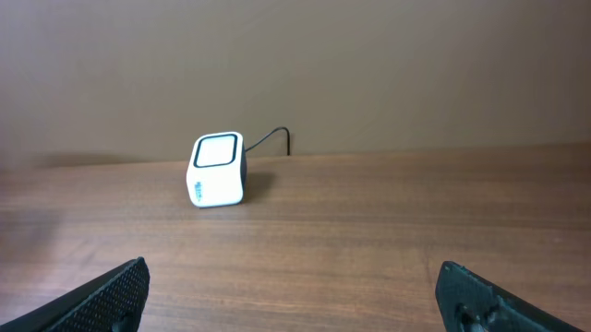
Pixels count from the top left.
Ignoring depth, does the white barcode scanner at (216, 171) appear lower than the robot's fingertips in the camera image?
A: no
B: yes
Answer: A
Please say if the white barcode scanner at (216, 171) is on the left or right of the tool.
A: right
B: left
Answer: B
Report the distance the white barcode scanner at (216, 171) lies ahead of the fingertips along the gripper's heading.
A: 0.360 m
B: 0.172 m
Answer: A
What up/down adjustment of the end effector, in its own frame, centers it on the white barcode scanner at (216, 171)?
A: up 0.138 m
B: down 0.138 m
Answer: B
